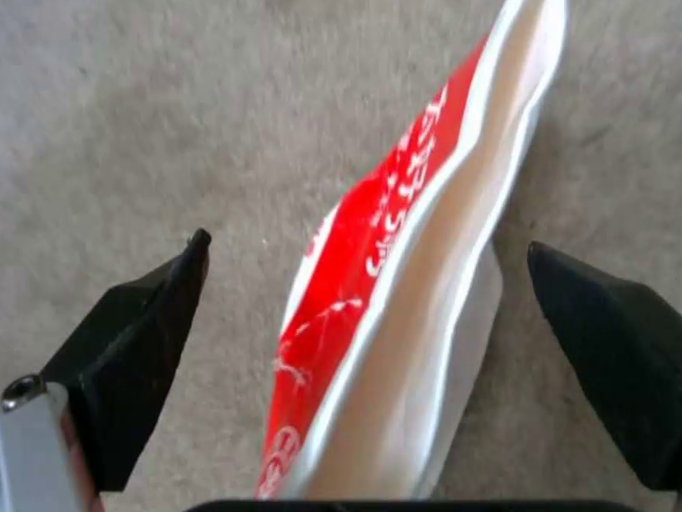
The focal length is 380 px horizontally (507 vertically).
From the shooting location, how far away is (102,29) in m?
0.241

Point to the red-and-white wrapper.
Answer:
[388,307]

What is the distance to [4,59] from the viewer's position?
24.8 cm

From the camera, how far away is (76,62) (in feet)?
0.783

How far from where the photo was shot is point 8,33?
256mm
